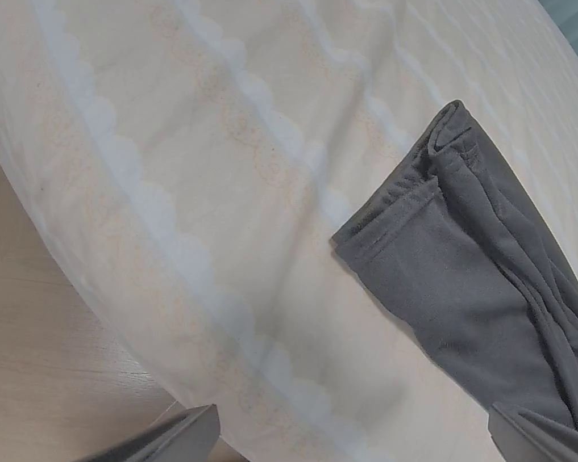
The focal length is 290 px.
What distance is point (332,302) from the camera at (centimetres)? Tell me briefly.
The distance between the lens and point (332,302) is 13.9 centimetres.

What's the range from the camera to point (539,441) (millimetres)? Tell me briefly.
Seen from the camera, point (539,441) lies at a depth of 45 millimetres.

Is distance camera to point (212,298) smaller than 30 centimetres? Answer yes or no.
yes

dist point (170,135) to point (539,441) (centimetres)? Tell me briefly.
Point (539,441) lies at a distance from point (170,135) of about 17.9 centimetres.

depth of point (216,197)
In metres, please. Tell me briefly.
The camera is separated from point (216,197) by 0.137 metres.

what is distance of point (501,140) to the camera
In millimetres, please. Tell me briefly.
Point (501,140) appears at a camera distance of 244 millimetres.

